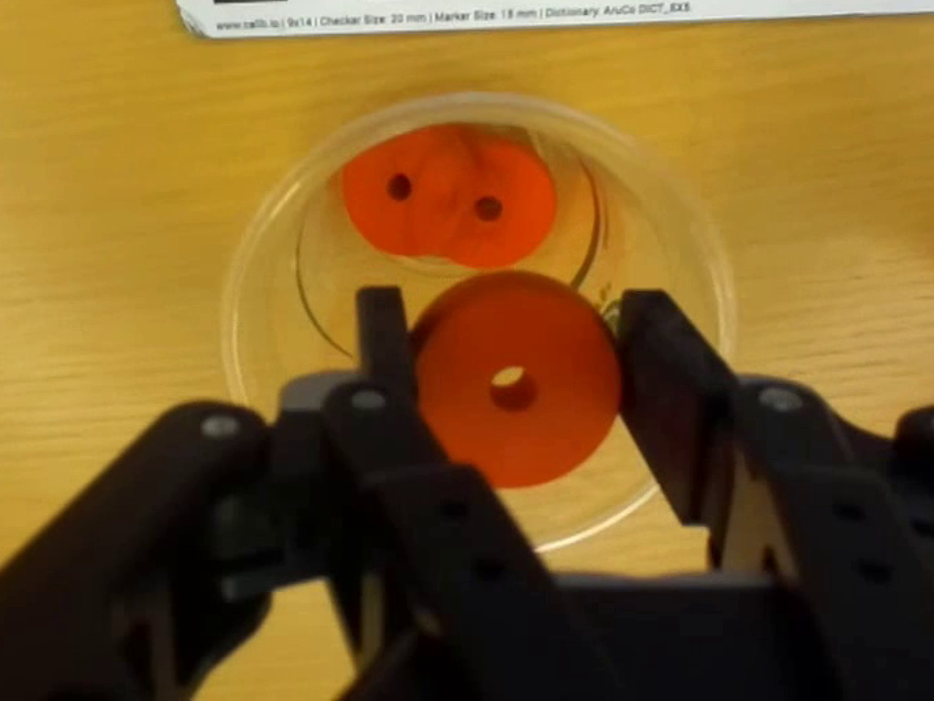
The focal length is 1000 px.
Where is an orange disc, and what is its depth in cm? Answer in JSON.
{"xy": [515, 349], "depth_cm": 16.5}
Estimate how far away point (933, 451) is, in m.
0.115
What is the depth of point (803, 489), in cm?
10.0
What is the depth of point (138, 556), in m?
0.096
